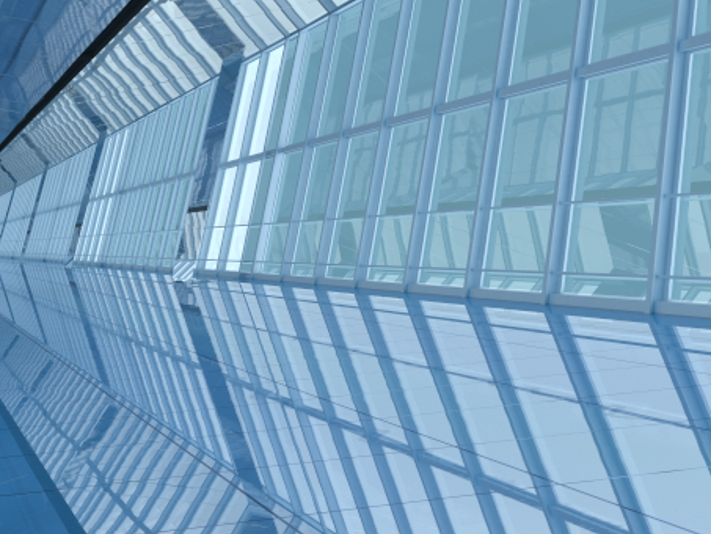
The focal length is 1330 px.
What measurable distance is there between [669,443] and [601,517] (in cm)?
134

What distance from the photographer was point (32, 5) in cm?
1662

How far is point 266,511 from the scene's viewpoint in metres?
5.03

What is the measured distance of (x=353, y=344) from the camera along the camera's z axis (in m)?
11.1

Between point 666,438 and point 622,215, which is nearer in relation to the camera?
point 666,438

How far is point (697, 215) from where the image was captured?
39431 millimetres

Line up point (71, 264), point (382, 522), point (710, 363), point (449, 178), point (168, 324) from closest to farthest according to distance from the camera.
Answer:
point (382, 522) < point (710, 363) < point (168, 324) < point (449, 178) < point (71, 264)

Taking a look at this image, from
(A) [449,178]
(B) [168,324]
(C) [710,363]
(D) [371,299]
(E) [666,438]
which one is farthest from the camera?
(A) [449,178]

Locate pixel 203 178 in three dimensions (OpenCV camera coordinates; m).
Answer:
(-2.96, -1.63, 27.02)

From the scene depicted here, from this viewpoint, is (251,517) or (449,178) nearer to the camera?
(251,517)

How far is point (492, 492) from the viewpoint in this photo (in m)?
5.15

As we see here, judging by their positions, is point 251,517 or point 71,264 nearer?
point 251,517

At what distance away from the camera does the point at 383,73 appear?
38.5 m

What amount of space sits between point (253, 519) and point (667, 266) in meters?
8.10

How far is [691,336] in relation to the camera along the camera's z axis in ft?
33.2

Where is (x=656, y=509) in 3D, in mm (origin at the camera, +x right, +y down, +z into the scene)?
(919, 689, 4746)

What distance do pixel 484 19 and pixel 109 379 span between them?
30.0 m

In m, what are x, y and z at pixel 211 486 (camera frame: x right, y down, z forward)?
(-0.55, 0.78, 5.54)

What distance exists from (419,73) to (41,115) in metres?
11.6

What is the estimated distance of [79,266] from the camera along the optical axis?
44.1 m

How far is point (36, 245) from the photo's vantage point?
62311 mm

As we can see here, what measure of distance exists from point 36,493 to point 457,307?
9.36m

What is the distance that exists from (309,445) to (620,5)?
116 ft
